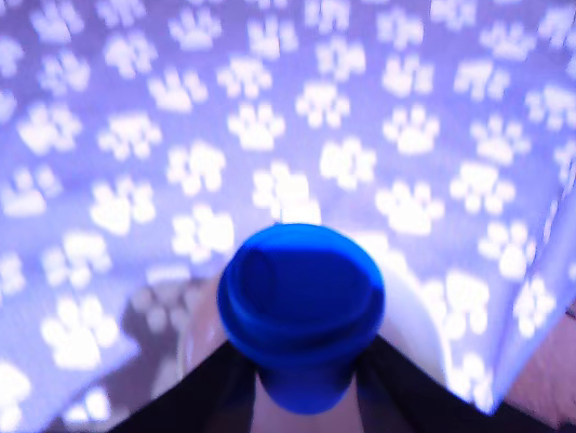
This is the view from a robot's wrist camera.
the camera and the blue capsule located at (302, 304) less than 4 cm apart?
Nope
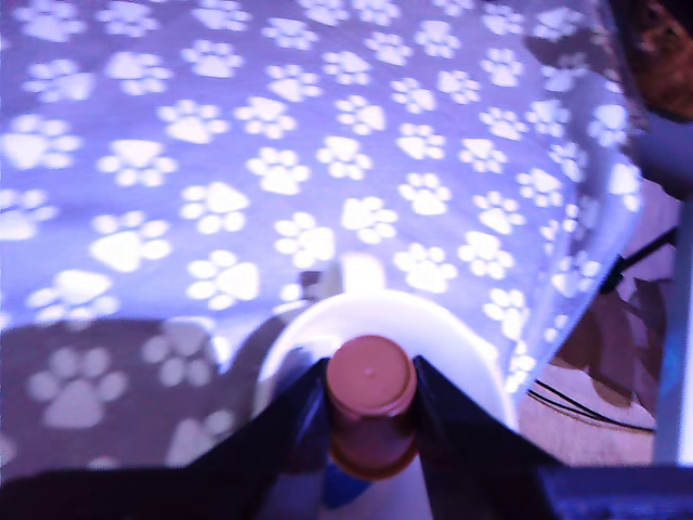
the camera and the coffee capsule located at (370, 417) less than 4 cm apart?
Nope
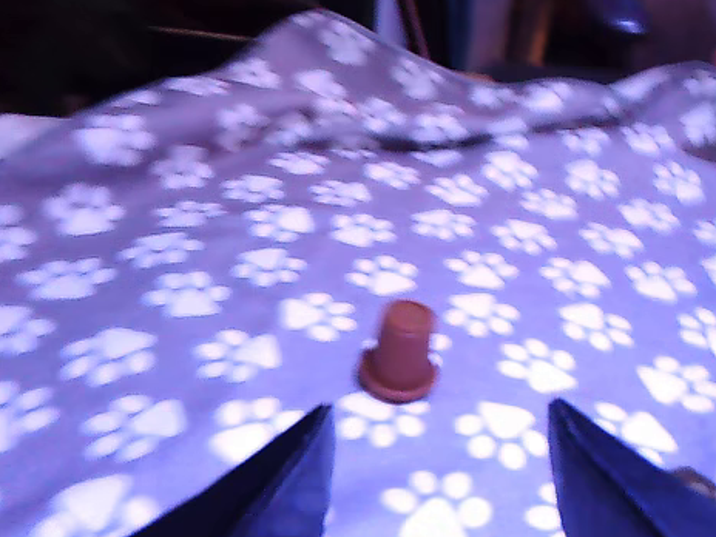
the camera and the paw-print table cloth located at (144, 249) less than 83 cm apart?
Yep
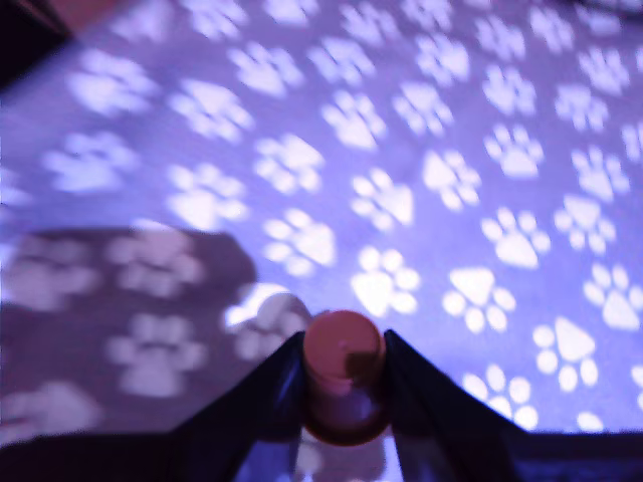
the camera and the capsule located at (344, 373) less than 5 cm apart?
Nope
